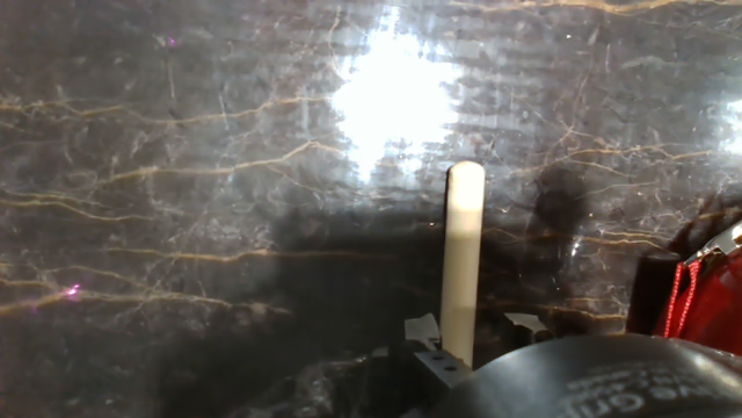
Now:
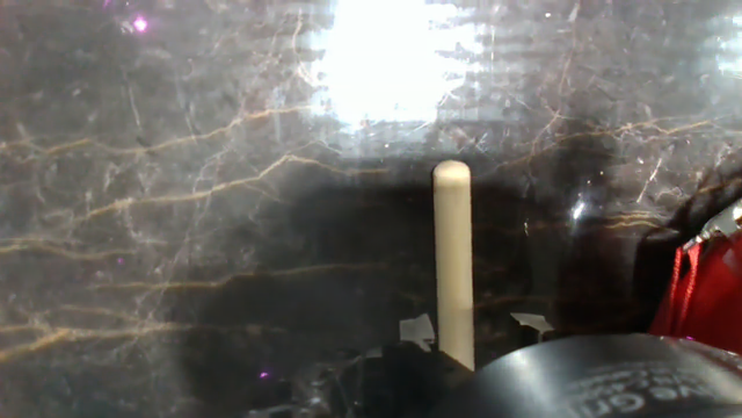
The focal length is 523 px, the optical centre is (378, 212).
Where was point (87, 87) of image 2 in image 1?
[128, 57]
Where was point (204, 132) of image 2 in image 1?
[235, 112]
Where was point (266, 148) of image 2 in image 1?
[291, 132]
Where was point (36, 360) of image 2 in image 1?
[38, 318]
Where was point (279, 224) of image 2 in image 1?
[296, 207]
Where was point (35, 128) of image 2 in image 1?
[73, 90]
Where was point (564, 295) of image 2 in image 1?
[562, 306]
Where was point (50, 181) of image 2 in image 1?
[79, 143]
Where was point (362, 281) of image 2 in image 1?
[368, 272]
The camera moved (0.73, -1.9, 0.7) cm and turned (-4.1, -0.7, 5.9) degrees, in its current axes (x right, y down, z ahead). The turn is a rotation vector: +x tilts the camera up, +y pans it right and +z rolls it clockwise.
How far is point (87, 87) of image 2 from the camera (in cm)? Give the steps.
Match in image 1: (128, 57)
Lens distortion: small
Without the rotation = (128, 57) rotated by (4.1, 0.7, -5.9) degrees = (114, 43)
Disparity in y = 43 - 87 = -44 px
Pixels from centre = 43 - 212 = -169 px
Depth = (focal length · move down - pixels from centre · move ahead) / disparity = (523 · (-1.9) - (-169) · 0.7) / (-44) = (-993.7 - (-118.3)) / (-44) = -875.4 / (-44) = 19.9 cm
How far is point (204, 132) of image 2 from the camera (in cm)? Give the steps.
Match in image 1: (235, 112)
Lens distortion: small
Without the rotation = (235, 112) rotated by (4.1, 0.7, -5.9) degrees = (228, 88)
Disparity in y = 88 - 132 = -44 px
Pixels from centre = 88 - 212 = -124 px
Depth = (focal length · move down - pixels from centre · move ahead) / disparity = (523 · (-1.9) - (-124) · 0.7) / (-44) = (-993.7 - (-86.8)) / (-44) = -906.9 / (-44) = 20.6 cm
